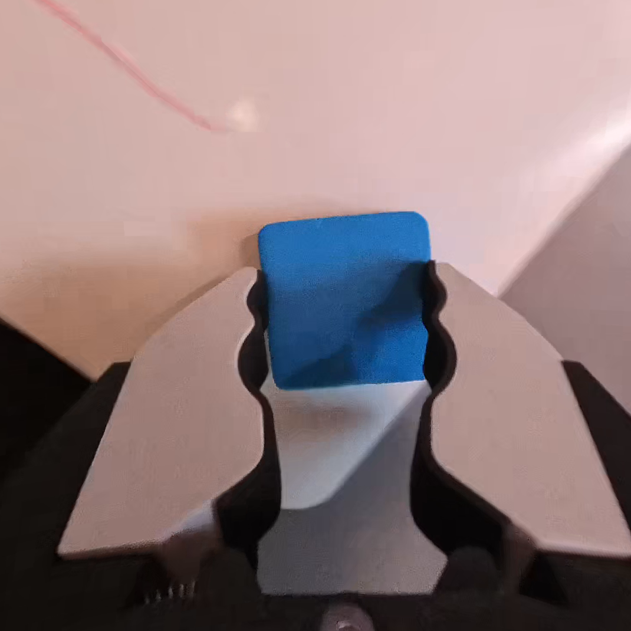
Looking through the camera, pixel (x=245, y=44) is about 14.8 cm away.
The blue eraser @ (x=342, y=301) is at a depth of 13.6 cm.
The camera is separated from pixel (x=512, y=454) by 7.2 cm.
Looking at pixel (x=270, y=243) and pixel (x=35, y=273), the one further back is pixel (x=35, y=273).
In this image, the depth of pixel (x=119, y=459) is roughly 7.6 cm.
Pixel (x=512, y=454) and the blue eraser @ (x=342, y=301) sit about 7.3 cm from each other.
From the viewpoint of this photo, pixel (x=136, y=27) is 15.1 cm away.
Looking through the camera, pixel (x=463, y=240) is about 15.1 cm away.
